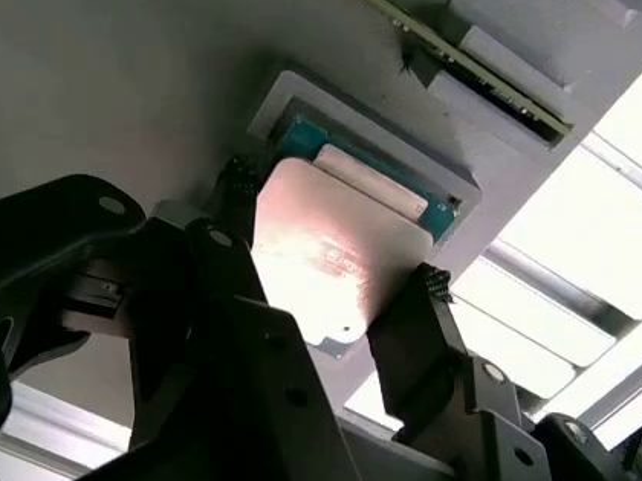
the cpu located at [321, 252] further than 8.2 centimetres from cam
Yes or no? yes
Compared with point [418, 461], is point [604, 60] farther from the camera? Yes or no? yes
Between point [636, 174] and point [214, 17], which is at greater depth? point [636, 174]
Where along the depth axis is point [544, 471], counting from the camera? 9.1 centimetres
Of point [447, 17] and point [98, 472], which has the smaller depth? point [98, 472]
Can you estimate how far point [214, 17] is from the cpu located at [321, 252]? 5.9 centimetres
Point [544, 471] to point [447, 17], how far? 9.9 centimetres
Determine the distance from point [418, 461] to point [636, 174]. 12.2 centimetres
